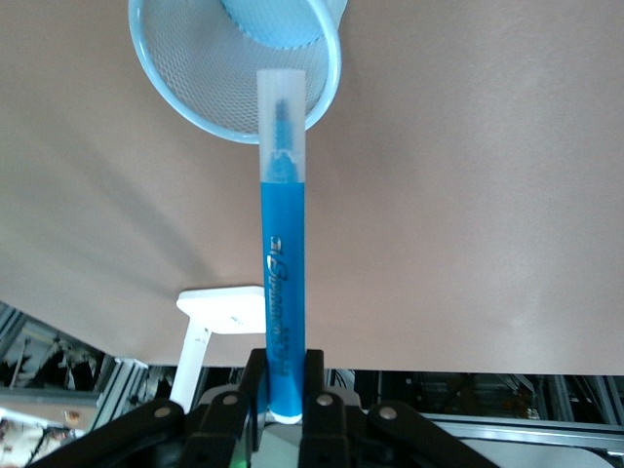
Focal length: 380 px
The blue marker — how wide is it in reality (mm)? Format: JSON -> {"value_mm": 14}
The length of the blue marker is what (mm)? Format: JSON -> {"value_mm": 125}
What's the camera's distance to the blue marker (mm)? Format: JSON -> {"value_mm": 126}
